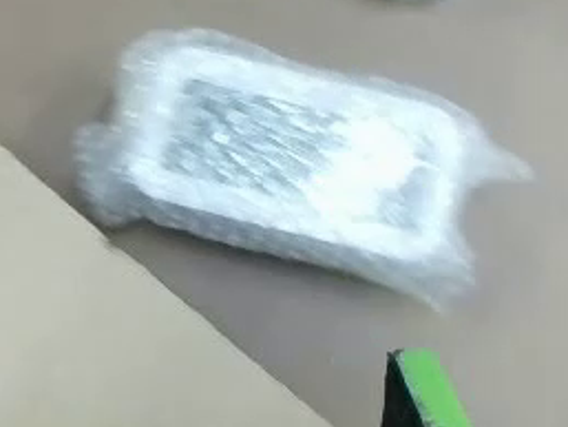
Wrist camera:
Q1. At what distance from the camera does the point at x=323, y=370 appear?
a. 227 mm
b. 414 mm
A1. b

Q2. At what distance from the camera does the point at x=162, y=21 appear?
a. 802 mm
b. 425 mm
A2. b

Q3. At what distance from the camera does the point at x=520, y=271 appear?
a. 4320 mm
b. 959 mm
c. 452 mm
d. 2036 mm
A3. c

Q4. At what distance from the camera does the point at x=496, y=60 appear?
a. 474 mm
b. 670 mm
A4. a

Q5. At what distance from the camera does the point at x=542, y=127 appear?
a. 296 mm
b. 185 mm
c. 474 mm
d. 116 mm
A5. c

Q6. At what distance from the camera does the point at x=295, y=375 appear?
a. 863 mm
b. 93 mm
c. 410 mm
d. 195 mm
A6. c

